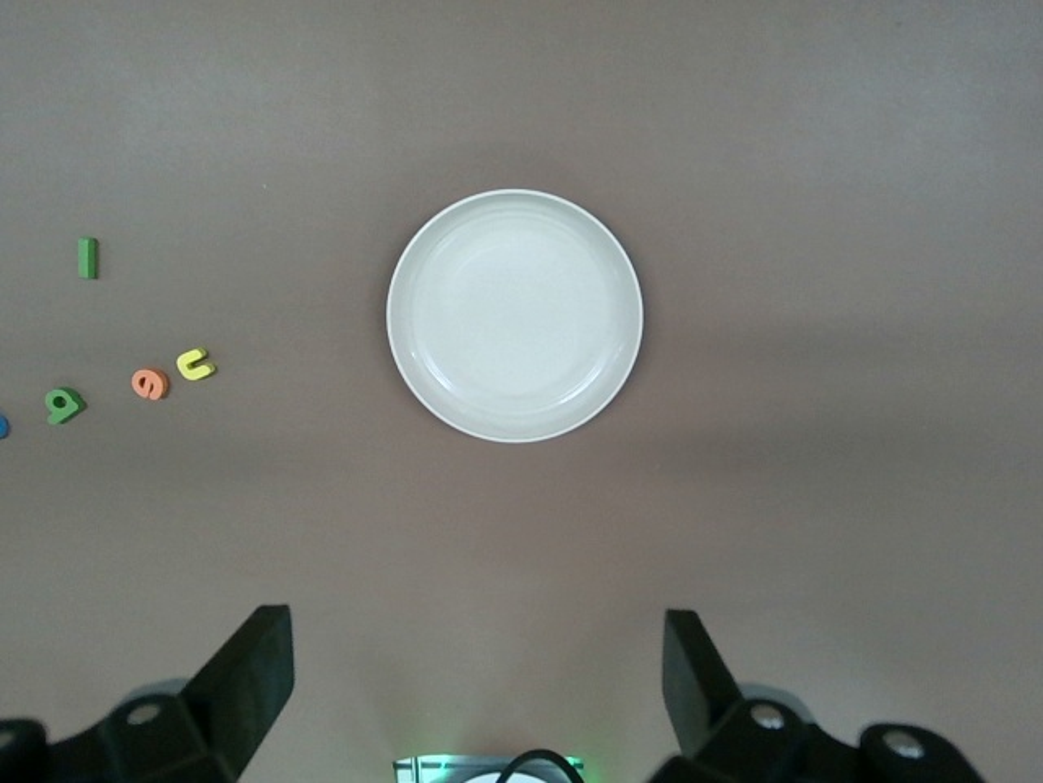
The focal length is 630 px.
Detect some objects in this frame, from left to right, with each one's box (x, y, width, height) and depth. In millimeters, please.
1. orange letter: [132, 367, 37, 33], 524 mm
2. white plate: [386, 189, 256, 253], 508 mm

